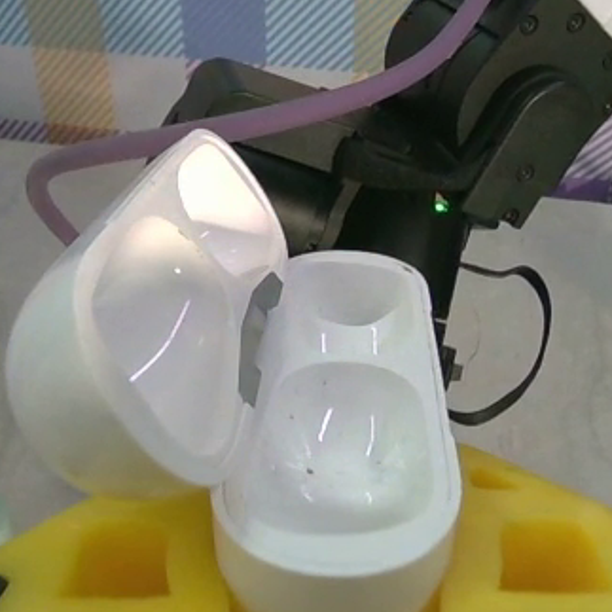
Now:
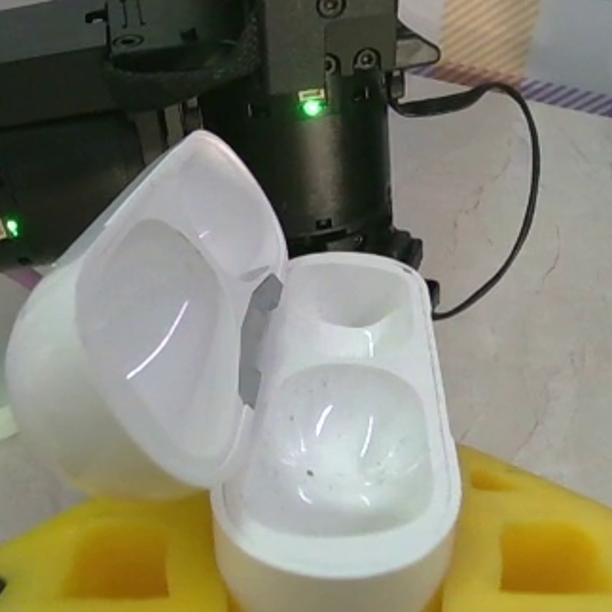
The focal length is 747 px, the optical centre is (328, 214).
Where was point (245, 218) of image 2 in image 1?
moved
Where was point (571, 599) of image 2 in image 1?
on the gripper
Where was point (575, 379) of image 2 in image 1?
hidden
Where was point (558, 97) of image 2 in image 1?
hidden
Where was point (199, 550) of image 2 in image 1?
on the gripper
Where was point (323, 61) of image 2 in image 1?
hidden
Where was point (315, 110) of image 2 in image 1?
hidden
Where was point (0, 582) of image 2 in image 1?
on the gripper
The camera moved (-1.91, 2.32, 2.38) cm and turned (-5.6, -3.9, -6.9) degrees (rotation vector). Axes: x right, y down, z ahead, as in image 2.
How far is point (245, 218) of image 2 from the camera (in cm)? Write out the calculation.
Match in image 1: it moved, so can't triangulate
Estimated depth ~ 9.5 cm
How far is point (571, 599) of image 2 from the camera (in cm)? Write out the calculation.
Match in image 1: it moves with the camera, so can't triangulate
Estimated depth ~ 5.7 cm
